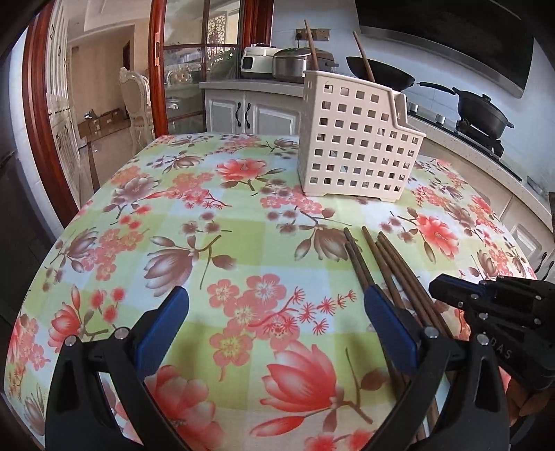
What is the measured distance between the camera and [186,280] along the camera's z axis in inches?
6.34

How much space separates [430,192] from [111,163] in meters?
2.973

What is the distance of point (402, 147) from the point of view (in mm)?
210

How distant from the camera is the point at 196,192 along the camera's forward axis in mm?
255

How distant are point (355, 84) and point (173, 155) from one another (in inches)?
12.53

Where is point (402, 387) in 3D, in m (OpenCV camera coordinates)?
(0.088, 0.112, 0.099)

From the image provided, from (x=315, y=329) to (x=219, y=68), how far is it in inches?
65.10

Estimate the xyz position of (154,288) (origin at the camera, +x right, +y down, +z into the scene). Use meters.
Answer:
(-0.101, 0.050, 0.152)

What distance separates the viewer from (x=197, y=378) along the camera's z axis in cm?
10.5

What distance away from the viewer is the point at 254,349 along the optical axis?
126mm

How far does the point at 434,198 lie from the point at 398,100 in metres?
0.179

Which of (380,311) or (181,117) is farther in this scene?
(181,117)

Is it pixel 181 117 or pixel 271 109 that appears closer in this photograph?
pixel 271 109

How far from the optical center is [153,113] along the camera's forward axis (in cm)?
99.8

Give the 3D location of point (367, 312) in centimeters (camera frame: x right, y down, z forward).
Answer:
(5.1, 4.8, 10.7)

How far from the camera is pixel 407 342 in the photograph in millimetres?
63

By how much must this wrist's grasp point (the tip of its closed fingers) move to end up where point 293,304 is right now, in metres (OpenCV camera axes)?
(0.013, 0.022, 0.023)

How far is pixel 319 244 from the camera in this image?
7.92 inches

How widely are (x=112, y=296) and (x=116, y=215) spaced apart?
123 millimetres

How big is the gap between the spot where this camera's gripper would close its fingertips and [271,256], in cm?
5.8

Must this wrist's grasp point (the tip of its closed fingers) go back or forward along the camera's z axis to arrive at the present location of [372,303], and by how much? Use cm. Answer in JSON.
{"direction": "back", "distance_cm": 3.0}

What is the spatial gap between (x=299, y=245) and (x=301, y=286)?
4.4 cm

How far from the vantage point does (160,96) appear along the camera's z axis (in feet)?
3.092

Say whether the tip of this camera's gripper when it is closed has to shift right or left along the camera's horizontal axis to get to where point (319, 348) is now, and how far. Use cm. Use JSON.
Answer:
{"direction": "right", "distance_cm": 3.0}

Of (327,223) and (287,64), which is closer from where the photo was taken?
(327,223)

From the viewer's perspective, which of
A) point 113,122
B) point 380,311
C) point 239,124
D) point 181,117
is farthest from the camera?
point 113,122

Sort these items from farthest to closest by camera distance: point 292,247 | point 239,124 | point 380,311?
point 239,124
point 292,247
point 380,311
